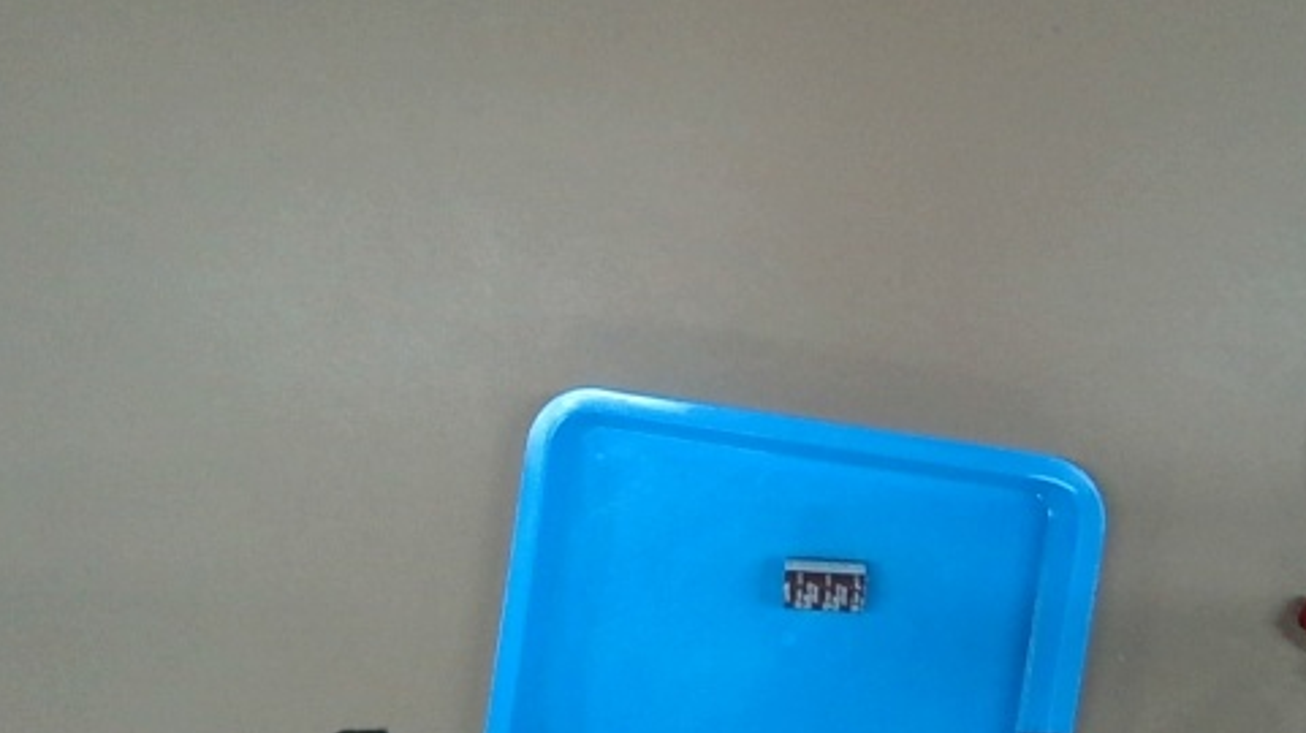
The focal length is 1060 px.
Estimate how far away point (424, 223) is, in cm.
63.4
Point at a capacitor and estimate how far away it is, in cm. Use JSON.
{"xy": [824, 587], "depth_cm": 60.8}
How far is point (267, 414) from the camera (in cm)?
63.7
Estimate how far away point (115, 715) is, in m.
0.64
